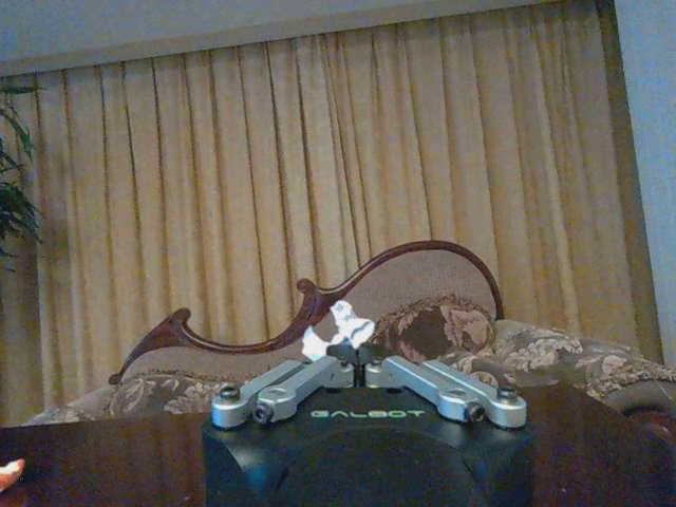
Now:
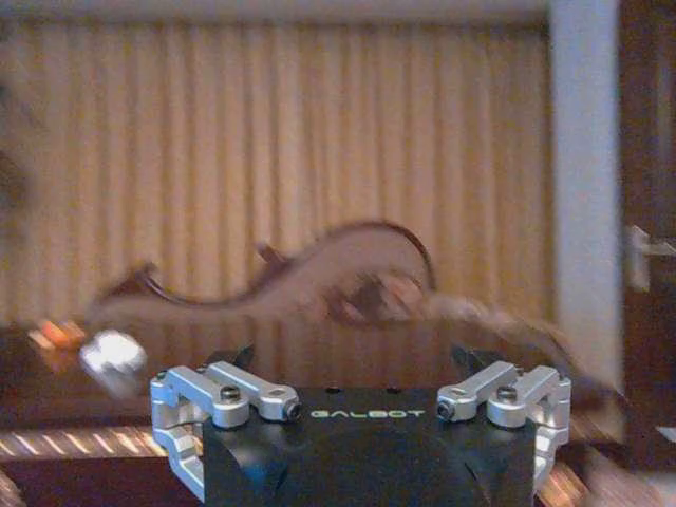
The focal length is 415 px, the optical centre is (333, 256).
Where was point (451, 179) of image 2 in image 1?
[508, 183]
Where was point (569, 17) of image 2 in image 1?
out of view
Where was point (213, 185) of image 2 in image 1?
[247, 217]
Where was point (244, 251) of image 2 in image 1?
[285, 287]
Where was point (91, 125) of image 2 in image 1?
[121, 169]
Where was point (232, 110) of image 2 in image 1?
[261, 136]
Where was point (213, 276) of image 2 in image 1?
[254, 314]
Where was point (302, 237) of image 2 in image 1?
[345, 265]
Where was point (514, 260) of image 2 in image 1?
[595, 269]
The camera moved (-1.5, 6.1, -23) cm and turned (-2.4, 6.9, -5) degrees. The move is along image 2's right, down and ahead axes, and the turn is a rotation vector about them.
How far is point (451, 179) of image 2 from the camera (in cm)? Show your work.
Match in image 1: (508, 183)
Lens distortion: small
With the camera's turn undone = (508, 183) rotated by (2.4, -6.9, 5) degrees = (459, 181)
Parallax in x = 459 - 451 = 8 px, too small to triangulate
Depth by eye ≈ 255.1 cm
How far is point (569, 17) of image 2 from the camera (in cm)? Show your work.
Match in image 1: out of view, so can't triangulate
Depth by eye ≈ 202.1 cm
